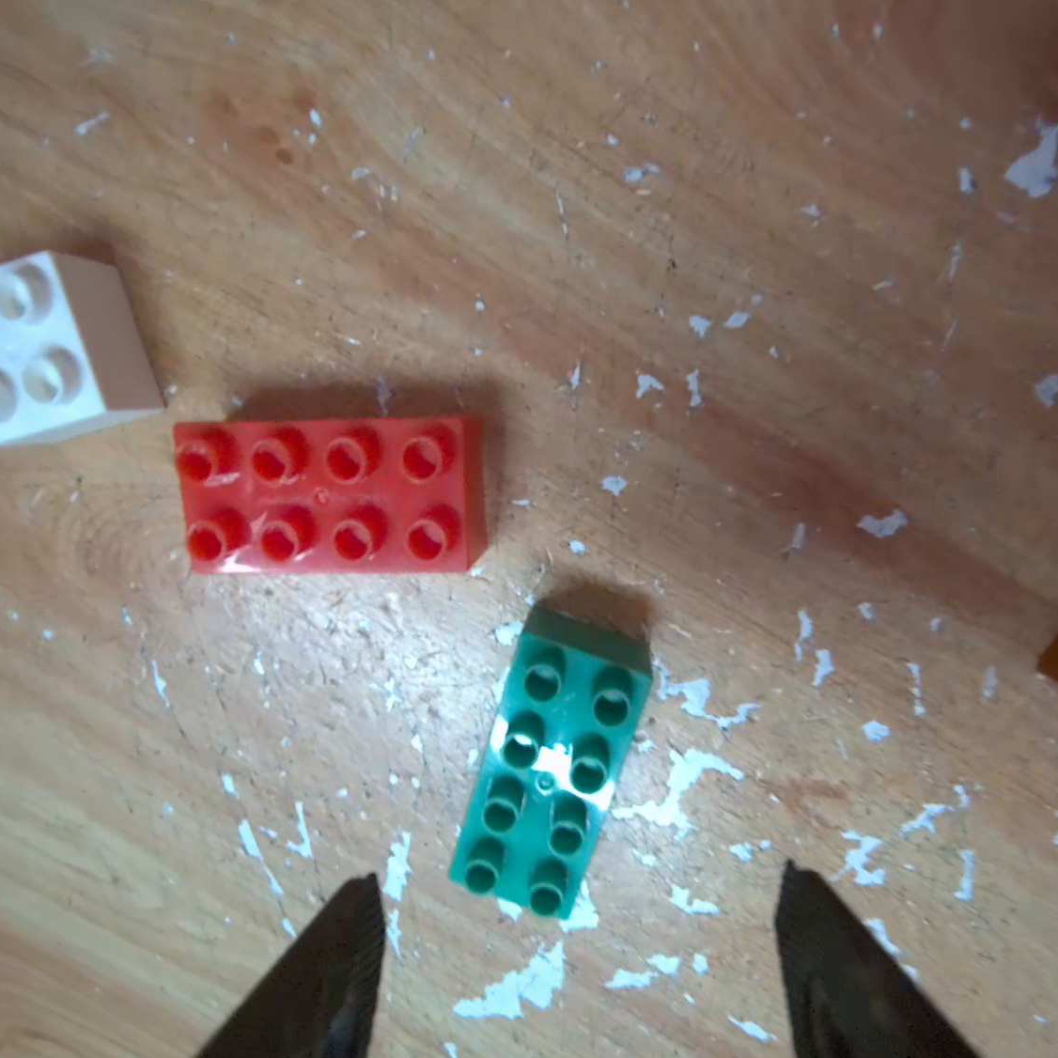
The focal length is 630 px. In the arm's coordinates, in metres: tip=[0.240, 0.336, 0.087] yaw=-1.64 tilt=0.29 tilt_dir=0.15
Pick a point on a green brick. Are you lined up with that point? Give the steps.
Green brick: at (555, 772)
Where the gripper would land: (597, 752)
Offset right in the image ≈ -0.010 m
Offset up in the image ≈ -0.007 m
Image right, in the arm's axes = (cos(yaw), sin(yaw)) = (cos(-1.64), sin(-1.64)) = (-0.069, -0.998)
Image up, in the arm's axes = (-sin(yaw), cos(yaw)) = (0.998, -0.069)
Move = offset right × image right + offset up × image up = -0.010 × (-0.069, -0.998) + (-0.007) × (0.998, -0.069) = (-0.006, 0.010) m
Goal = tip + move = (0.240, 0.336) + (-0.006, 0.010) = (0.234, 0.346) m
Length of the move = √((-0.006)² + 0.010²) = 0.012 m
Lined up (within 0.02 m)? 0.012 < 0.02, so yes
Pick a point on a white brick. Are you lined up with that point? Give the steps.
White brick: at (35, 346)
Where the gripper would land: (597, 752)
Offset right in the image ≈ -0.120 m
Offset up in the image ≈ 0.082 m
Image right, in the arm's axes = (cos(yaw), sin(yaw)) = (cos(-1.64), sin(-1.64)) = (-0.069, -0.998)
Image up, in the arm's axes = (-sin(yaw), cos(yaw)) = (0.998, -0.069)
Move = offset right × image right + offset up × image up = -0.120 × (-0.069, -0.998) + 0.082 × (0.998, -0.069) = (0.090, 0.114) m
Goal = tip + move = (0.240, 0.336) + (0.090, 0.114) = (0.330, 0.450) m
Length of the move = √(0.090² + 0.114²) = 0.145 m
Lined up (within 0.02 m)? 0.145 ≥ 0.02, so no
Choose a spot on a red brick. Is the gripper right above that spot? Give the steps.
Red brick: at (333, 499)
Where the gripper would land: (597, 752)
Offset right in the image ≈ -0.058 m
Offset up in the image ≈ 0.052 m
Image right, in the arm's axes = (cos(yaw), sin(yaw)) = (cos(-1.64), sin(-1.64)) = (-0.069, -0.998)
Image up, in the arm's axes = (-sin(yaw), cos(yaw)) = (0.998, -0.069)
Move = offset right × image right + offset up × image up = -0.058 × (-0.069, -0.998) + 0.052 × (0.998, -0.069) = (0.056, 0.054) m
Goal = tip + move = (0.240, 0.336) + (0.056, 0.054) = (0.296, 0.390) m
Length of the move = √(0.056² + 0.054²) = 0.078 m
Lined up (within 0.02 m)? 0.078 ≥ 0.02, so no
